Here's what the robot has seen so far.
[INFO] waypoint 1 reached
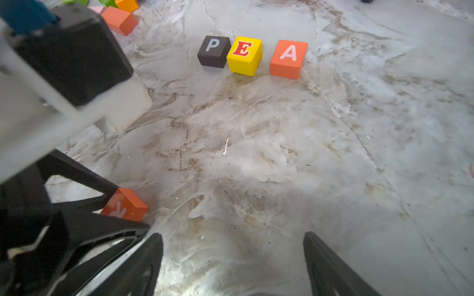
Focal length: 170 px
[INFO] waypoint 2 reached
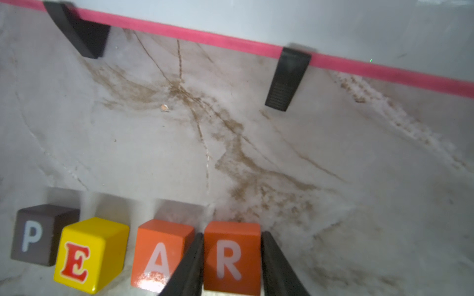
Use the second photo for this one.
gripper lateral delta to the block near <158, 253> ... 4.1 cm to the left
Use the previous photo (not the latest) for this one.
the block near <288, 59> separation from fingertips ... 15.3 cm
